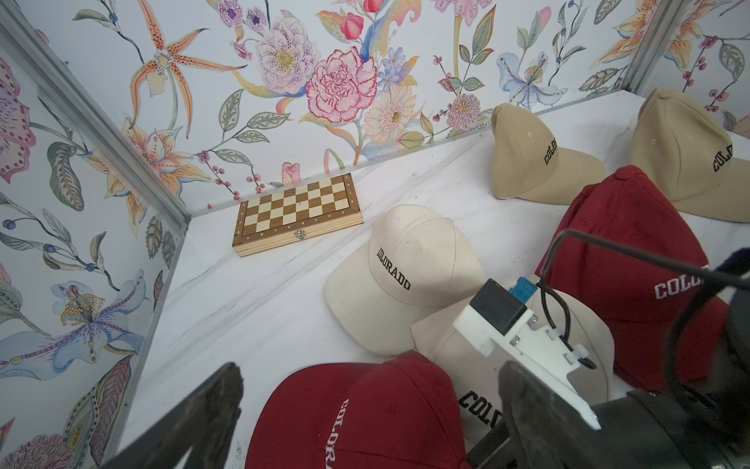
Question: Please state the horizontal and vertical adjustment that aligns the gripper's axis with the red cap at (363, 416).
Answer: Left 0.7 cm, down 15.6 cm.

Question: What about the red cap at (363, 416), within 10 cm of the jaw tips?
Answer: No.

